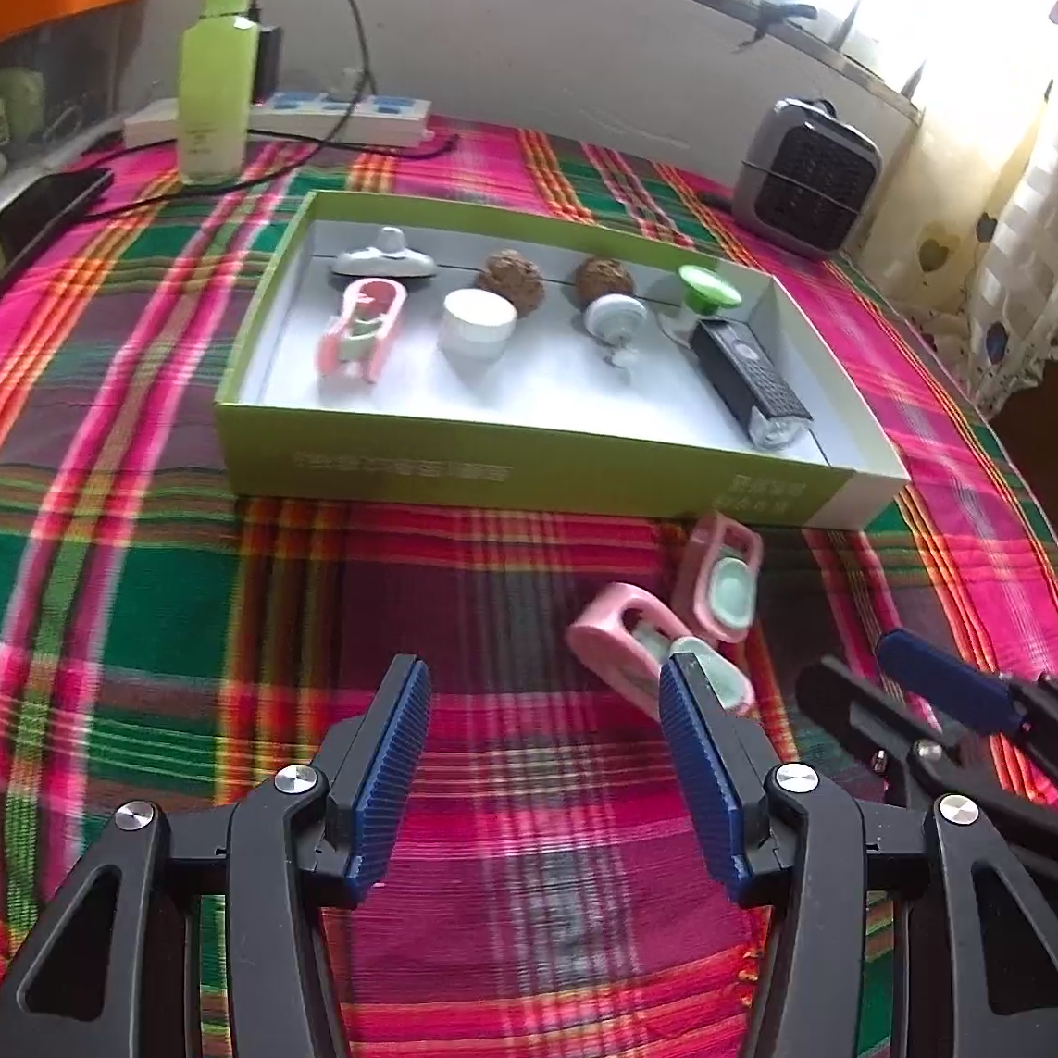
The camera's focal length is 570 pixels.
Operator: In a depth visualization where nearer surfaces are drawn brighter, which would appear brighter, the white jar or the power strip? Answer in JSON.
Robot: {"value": "the white jar"}
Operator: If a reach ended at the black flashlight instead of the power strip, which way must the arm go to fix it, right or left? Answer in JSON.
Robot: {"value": "left"}
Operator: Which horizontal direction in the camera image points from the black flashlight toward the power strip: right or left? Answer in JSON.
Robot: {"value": "left"}
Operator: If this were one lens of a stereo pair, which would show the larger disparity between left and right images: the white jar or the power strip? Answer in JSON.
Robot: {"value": "the white jar"}
